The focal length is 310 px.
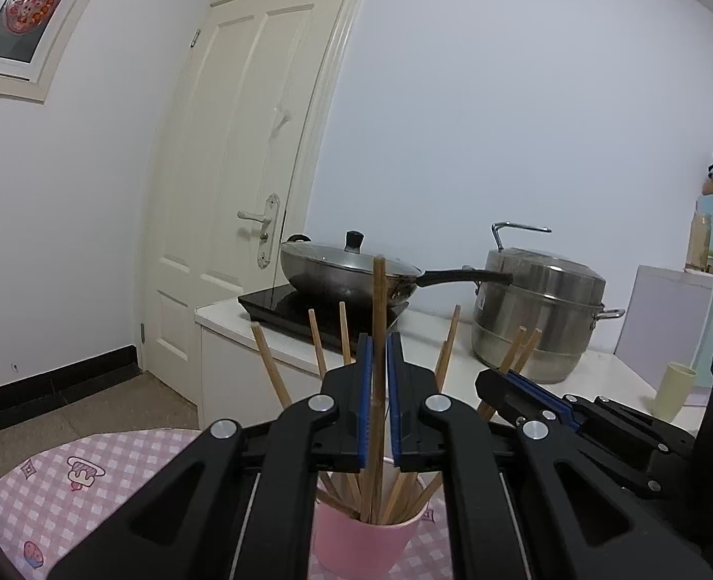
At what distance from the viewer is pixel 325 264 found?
0.563 metres

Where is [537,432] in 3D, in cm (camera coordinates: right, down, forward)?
(4.3, 3.6, 6.3)

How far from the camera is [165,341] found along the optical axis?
132.9 centimetres

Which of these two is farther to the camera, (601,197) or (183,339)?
(183,339)

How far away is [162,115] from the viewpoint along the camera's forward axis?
1.160 meters

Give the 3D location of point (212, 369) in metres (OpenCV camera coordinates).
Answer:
(-0.283, 0.159, 0.561)

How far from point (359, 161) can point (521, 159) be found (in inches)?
19.10

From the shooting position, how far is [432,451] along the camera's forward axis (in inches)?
2.69

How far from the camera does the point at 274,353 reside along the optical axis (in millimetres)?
505

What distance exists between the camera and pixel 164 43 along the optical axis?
3.180 feet

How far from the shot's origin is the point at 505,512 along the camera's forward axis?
44mm

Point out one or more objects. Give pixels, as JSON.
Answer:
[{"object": "pink checked tablecloth", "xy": [107, 473]}, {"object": "pink plastic cup", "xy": [361, 544]}]

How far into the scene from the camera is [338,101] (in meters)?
0.893

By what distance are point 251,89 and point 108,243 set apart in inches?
38.41

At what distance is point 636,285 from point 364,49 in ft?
3.857

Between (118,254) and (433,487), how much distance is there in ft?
5.363

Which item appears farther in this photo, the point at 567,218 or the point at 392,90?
the point at 392,90

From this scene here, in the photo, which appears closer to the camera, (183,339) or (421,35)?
(421,35)
